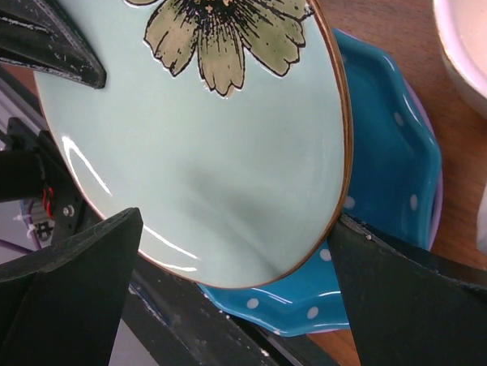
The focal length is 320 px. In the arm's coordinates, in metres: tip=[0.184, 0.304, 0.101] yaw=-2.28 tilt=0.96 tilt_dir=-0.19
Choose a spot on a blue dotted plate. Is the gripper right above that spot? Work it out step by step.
Blue dotted plate: at (398, 161)
Spot straight below the gripper: (244, 211)
Error right in the picture: about 0.061 m
Error up in the picture: about 0.025 m
Picture right, in the arm's axes = (cos(yaw), sin(yaw)) = (cos(-2.28), sin(-2.28)) = (-0.651, -0.759)
Picture up, in the arm's axes = (-sin(yaw), cos(yaw)) = (0.759, -0.651)
Move = error right * picture right + error up * picture up = 0.061 * (-0.651, -0.759) + 0.025 * (0.759, -0.651) = (-0.021, -0.063) m
Goal = tip + move = (0.184, 0.304) + (-0.021, -0.063) = (0.163, 0.241) m
Distance to move = sqrt((-0.021)^2 + (-0.063)^2) = 0.066 m
Lined up (within 0.02 m)? 0.066 >= 0.02, so no
